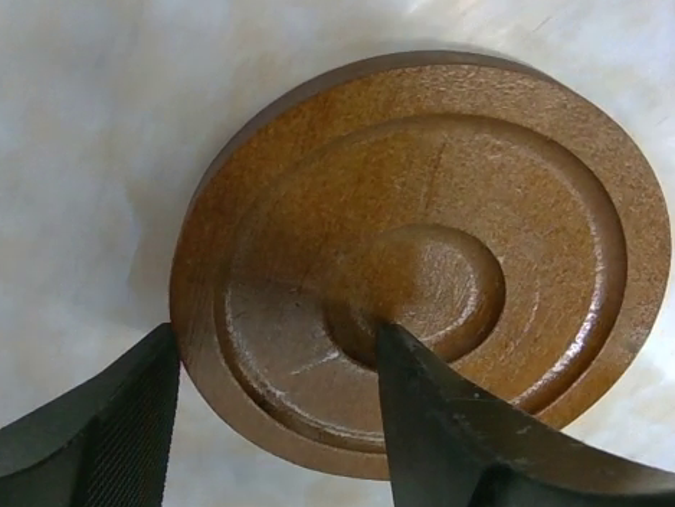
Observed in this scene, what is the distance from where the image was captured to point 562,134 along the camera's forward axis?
0.414 ft

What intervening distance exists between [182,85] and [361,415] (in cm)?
9.1

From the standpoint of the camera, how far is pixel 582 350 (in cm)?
15.1

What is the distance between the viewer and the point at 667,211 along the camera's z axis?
13.6 centimetres

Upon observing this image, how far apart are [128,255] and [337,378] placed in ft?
0.190

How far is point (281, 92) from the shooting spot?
0.124 metres

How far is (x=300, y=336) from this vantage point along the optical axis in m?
0.146

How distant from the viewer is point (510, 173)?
130 millimetres

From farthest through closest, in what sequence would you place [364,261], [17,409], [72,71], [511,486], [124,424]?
[17,409] → [364,261] → [72,71] → [124,424] → [511,486]

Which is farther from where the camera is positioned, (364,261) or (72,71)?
(364,261)

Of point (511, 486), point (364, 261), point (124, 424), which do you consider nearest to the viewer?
point (511, 486)

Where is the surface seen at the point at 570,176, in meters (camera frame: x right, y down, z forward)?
(0.047, -0.016, 0.132)

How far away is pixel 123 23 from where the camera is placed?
114 millimetres

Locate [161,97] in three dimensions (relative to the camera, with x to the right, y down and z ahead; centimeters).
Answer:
(-3.5, -3.1, 12.1)

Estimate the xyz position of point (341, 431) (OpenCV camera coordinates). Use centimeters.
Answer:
(0.1, 4.6, 16.1)

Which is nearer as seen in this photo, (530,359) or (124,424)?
(124,424)

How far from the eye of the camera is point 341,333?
0.482 ft

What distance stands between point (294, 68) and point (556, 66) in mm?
51

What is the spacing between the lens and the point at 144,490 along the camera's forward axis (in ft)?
0.346

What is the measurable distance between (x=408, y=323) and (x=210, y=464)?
74mm

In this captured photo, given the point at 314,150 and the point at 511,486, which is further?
the point at 314,150

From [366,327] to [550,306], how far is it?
4.2 cm
